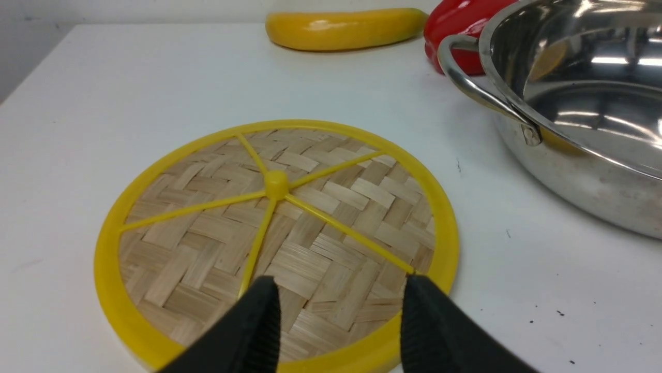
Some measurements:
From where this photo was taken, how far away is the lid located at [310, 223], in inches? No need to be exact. Approximately 11 inches
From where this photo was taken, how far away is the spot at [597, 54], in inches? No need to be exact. Approximately 16 inches
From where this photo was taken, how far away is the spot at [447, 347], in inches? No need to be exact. Approximately 3 inches
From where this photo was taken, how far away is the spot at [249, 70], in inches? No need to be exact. Approximately 18 inches
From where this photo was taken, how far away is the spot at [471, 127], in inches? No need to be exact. Approximately 15 inches
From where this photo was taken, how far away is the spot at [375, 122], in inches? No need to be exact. Approximately 16 inches
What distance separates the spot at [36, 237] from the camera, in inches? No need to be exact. Approximately 12 inches
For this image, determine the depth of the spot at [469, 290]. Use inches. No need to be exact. Approximately 11 inches
